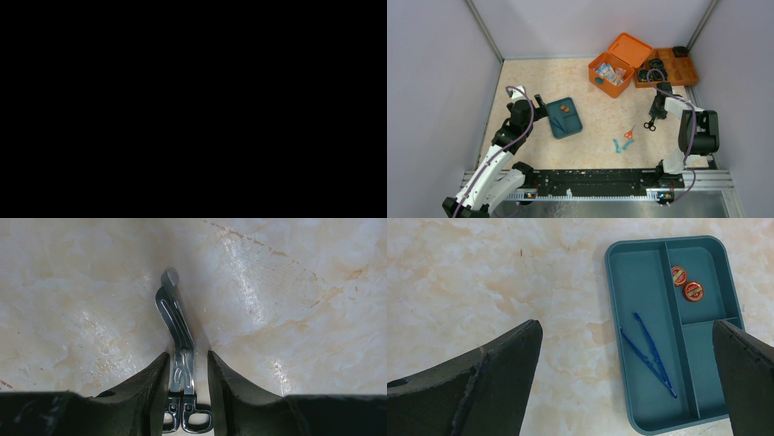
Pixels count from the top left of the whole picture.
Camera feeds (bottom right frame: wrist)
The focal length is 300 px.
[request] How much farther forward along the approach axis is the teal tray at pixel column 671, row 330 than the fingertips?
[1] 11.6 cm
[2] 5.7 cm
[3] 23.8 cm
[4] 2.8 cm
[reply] 1
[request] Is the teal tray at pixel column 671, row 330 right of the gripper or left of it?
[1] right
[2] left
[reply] 1
